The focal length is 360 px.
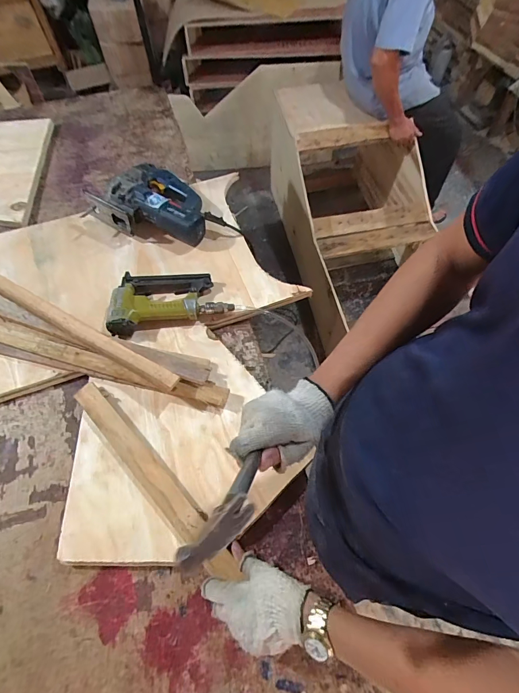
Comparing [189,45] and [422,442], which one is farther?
[189,45]

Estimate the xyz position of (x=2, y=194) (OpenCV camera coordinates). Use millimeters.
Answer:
(-642, -379, 890)

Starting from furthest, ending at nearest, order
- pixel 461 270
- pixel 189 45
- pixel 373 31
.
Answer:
pixel 189 45 → pixel 373 31 → pixel 461 270

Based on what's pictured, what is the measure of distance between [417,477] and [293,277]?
1.533 meters

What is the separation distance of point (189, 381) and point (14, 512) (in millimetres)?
341

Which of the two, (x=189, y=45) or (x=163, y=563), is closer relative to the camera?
(x=163, y=563)

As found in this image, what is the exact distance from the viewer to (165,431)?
0.612 m

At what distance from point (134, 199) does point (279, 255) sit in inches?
41.85

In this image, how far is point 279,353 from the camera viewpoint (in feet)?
5.001

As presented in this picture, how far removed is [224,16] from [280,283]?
1.709m

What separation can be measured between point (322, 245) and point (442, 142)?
0.632m

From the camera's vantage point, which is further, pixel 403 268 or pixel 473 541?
pixel 403 268

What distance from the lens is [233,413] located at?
624mm

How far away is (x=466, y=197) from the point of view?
178.0 centimetres

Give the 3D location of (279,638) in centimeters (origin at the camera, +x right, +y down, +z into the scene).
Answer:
(2.5, 35.5, 43.4)

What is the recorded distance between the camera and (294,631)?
1.394ft

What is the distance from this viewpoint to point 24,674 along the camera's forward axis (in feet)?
1.561

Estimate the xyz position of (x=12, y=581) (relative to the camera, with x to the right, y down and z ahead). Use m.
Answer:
(-0.364, 0.346, 0.526)

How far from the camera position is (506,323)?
0.801 ft

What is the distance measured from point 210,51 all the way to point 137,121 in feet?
3.261

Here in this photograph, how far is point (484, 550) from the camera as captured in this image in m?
0.238

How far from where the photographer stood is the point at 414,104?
1297mm

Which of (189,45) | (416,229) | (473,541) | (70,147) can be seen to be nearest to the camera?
(473,541)
